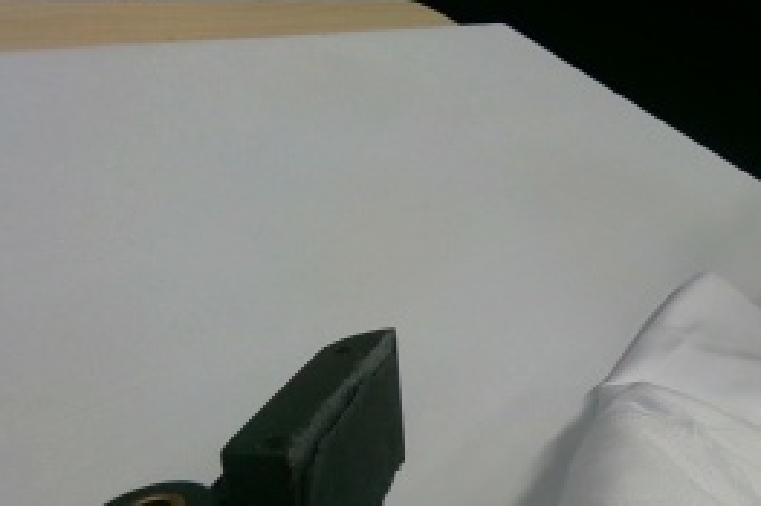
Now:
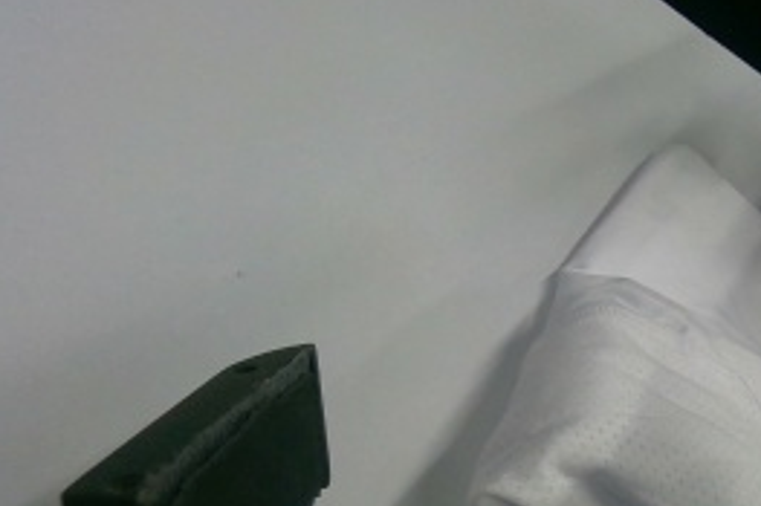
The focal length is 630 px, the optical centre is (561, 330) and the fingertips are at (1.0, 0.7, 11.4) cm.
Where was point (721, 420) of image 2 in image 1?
[723, 504]
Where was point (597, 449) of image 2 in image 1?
out of view
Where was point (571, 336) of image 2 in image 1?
[601, 438]
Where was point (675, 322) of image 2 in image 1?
[682, 419]
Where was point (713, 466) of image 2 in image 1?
out of view
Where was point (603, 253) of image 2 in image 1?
[635, 368]
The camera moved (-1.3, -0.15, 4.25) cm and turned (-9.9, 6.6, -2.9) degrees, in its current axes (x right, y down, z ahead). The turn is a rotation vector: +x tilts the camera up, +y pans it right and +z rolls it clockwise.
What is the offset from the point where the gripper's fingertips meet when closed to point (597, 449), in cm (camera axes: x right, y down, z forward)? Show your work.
Match in image 1: out of view, so can't triangulate
Depth by eye ≈ 12.9 cm
Right of the camera = (x - centre x) · depth / focal length = (597 - 561) · 12.9 / 630 = 0.7 cm
Down from the camera = (y - centre y) · depth / focal length = (449 - 330) · 12.9 / 630 = 2.4 cm
From the fingertips = (right, down, depth) - fingertips = (0.7, 2.4, 12.9) - (1.0, 0.7, 11.4) = (-0.3, 1.7, 1.5) cm
Between the fingers? no
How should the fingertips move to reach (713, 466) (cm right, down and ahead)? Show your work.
Match in image 1: out of view, so can't triangulate
Depth by eye ≈ 13.6 cm
Right of the camera = (x - centre x) · depth / focal length = (713 - 561) · 13.6 / 630 = 3.3 cm
Down from the camera = (y - centre y) · depth / focal length = (466 - 330) · 13.6 / 630 = 2.9 cm
From the fingertips = (right, down, depth) - fingertips = (3.3, 2.9, 13.6) - (1.0, 0.7, 11.4) = (2.3, 2.2, 2.2) cm
Between the fingers? no
